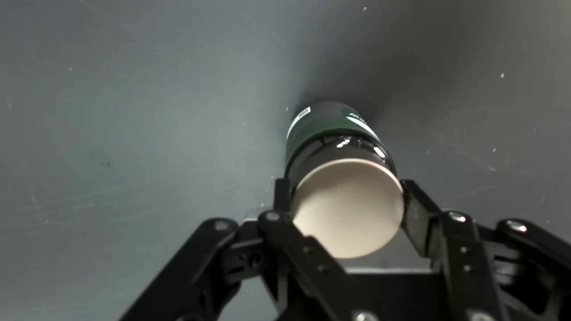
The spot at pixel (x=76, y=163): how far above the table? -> 0.0 cm.
